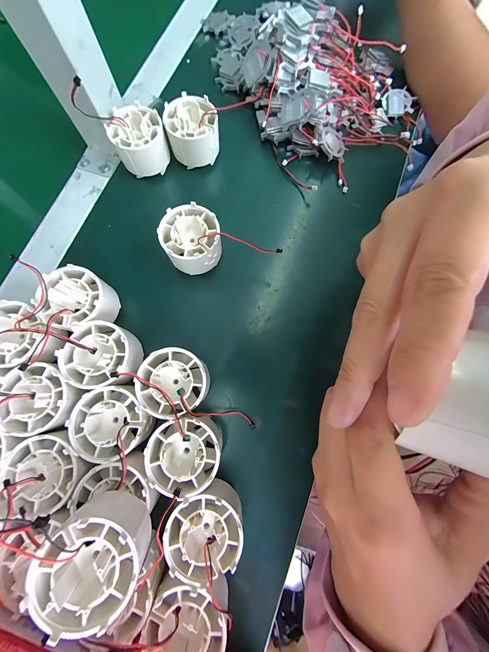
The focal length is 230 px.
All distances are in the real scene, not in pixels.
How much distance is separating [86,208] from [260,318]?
21.7 cm

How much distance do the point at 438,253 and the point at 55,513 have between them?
25.0 centimetres

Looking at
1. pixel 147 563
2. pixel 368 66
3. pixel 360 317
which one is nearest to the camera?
pixel 360 317

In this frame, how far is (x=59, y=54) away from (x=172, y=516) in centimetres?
35.4

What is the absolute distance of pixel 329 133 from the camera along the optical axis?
0.249 meters

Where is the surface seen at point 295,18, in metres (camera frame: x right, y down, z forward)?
(0.048, -0.290, 0.226)

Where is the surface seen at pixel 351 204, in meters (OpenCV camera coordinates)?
(0.115, -0.129, 0.250)

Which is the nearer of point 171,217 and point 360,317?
point 360,317

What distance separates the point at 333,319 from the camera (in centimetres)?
22.2

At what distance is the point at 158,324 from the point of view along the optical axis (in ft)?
0.720

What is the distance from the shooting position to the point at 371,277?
9.6 centimetres

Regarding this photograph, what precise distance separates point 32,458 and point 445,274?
0.815 ft

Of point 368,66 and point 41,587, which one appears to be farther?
point 368,66

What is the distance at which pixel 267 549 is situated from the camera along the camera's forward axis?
17.9 cm

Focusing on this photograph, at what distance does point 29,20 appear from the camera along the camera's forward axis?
6.64 inches

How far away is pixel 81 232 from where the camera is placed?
24.2 centimetres

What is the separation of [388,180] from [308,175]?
0.283ft

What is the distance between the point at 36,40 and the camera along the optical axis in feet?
0.586

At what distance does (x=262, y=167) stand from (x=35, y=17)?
0.196 metres

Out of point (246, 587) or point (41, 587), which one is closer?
point (41, 587)

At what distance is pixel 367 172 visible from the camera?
0.261 m

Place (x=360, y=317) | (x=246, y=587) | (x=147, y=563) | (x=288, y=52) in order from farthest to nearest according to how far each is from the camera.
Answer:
(x=288, y=52) → (x=246, y=587) → (x=147, y=563) → (x=360, y=317)

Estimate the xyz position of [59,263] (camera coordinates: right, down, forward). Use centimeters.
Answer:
(-18.2, -6.1, 22.9)
